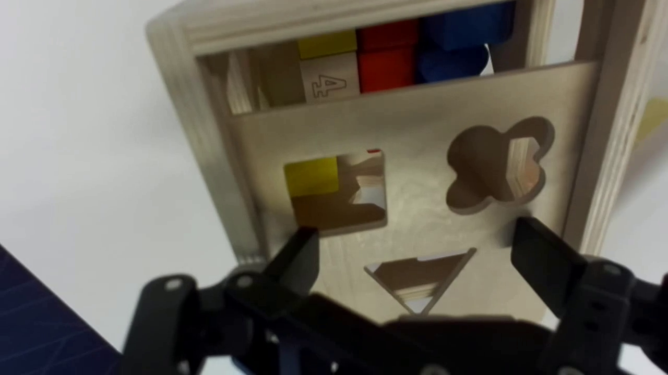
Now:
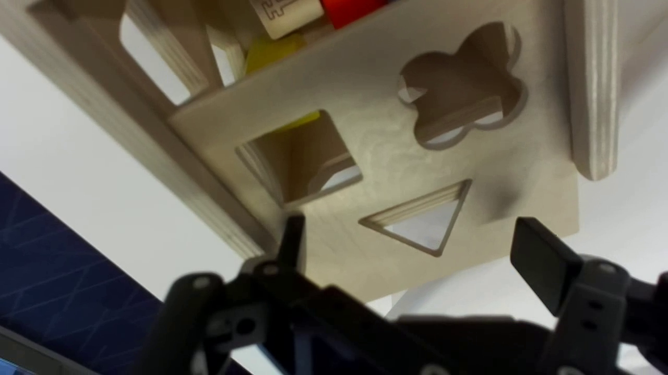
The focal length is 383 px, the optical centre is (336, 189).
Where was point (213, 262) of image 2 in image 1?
hidden
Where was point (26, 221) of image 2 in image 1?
[8, 290]
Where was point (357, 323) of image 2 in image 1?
on the gripper
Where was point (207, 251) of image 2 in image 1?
hidden
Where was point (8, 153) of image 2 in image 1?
[42, 256]
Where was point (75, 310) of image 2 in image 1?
out of view
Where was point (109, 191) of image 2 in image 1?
[130, 289]
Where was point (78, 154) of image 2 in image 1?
[106, 257]
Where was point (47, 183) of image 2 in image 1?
[73, 282]
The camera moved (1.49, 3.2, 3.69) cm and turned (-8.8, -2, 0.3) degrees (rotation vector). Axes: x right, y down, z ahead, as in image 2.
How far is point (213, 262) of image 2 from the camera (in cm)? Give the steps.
In image 1: hidden, so can't triangulate
Estimated depth ≈ 35.4 cm
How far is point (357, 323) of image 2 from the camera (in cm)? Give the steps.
In image 1: it moves with the camera, so can't triangulate
Estimated depth ≈ 8.6 cm
